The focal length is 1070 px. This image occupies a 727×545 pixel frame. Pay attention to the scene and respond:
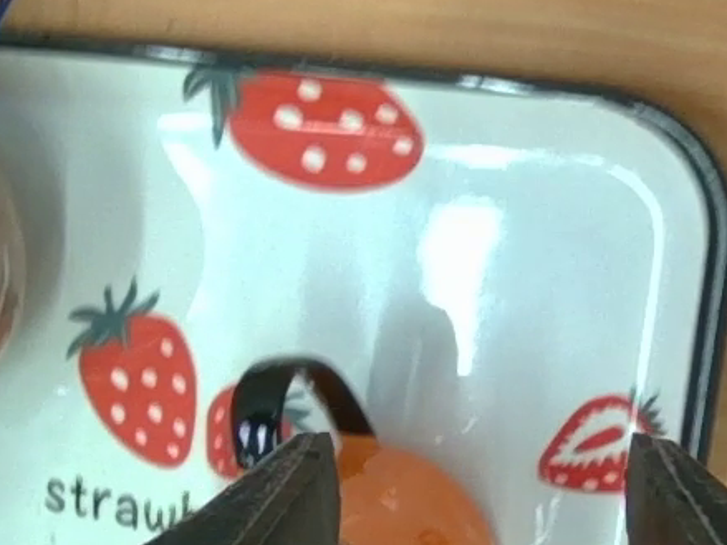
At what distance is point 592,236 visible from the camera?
0.316 meters

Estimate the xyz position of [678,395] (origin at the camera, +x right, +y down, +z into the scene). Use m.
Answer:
(0.093, 0.036, 0.304)

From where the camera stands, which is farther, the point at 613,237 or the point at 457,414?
the point at 457,414

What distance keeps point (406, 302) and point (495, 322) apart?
0.099ft

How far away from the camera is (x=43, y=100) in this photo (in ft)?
1.259

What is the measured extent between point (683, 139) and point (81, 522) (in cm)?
25.4

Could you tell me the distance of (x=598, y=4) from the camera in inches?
12.37

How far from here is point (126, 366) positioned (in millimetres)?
385

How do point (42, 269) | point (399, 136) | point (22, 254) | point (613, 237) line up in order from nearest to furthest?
1. point (613, 237)
2. point (399, 136)
3. point (22, 254)
4. point (42, 269)

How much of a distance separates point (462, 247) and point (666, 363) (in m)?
0.072

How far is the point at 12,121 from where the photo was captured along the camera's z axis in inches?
15.42

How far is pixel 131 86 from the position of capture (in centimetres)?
36.8

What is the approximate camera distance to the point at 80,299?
389mm

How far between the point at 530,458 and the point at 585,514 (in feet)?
0.080

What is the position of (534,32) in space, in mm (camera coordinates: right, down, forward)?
(52, -72, 322)

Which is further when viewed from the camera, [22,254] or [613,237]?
[22,254]

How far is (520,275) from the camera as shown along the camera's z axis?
326mm

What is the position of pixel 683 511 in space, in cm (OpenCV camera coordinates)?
(3.3, 2.4, 10.5)

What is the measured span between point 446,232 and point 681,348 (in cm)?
8.1

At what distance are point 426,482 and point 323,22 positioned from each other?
0.487 ft

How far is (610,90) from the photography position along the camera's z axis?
299mm

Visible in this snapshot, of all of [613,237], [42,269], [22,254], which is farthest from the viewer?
[42,269]

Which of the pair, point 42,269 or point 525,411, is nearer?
point 525,411
